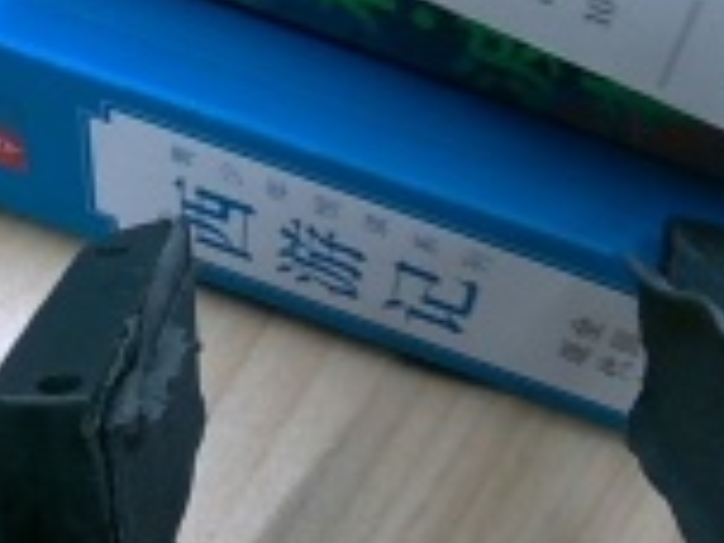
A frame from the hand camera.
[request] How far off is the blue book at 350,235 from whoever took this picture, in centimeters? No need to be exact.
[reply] 12 centimeters
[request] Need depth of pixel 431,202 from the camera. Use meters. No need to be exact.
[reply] 0.11 meters
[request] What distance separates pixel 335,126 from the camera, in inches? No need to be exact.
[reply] 4 inches
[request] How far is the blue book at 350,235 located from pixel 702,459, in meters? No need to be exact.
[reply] 0.05 meters
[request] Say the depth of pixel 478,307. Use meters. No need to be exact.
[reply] 0.12 meters
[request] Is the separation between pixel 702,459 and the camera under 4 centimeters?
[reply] nope
